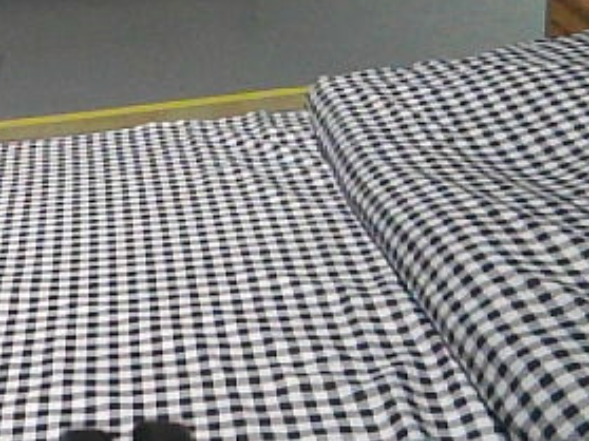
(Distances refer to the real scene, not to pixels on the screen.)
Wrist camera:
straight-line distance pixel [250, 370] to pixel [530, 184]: 0.37 metres.
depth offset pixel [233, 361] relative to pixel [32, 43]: -2.69 metres.
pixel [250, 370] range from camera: 0.93 metres.
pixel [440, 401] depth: 0.88 metres.
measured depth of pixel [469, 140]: 1.23 metres.
